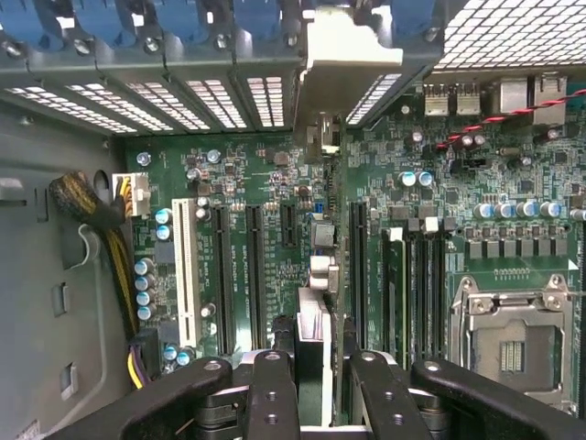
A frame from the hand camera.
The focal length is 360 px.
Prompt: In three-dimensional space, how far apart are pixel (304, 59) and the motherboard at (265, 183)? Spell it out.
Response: One hundred thirteen millimetres.

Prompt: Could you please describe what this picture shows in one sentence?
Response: A black robotic gripper is reaching into an open computer case, over a green circuit board with expansion slots, memory slots and a processor socket.

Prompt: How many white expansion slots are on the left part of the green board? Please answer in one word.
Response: One

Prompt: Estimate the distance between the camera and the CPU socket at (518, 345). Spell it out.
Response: Two hundred twenty millimetres.

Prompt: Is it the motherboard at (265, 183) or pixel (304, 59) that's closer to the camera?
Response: Pixel (304, 59).

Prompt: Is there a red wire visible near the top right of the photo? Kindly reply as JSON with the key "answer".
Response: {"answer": "yes"}

